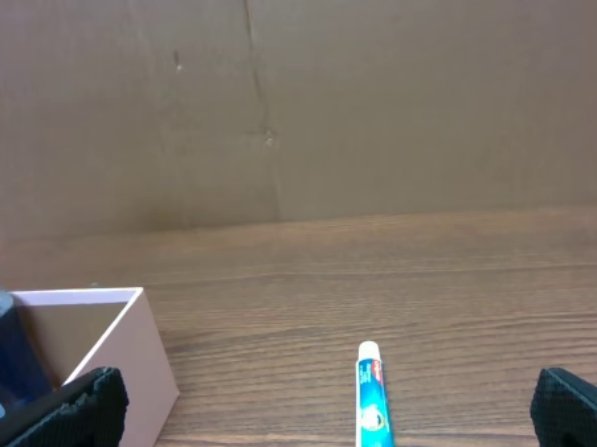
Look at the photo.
Starting from the centre of the picture, which direction leads toward the box located at (90, 324), right or left?
Answer:
Left
Pulling the box located at (90, 324) toward the side edge of the photo it's closest to: left or right?
Answer:
Left
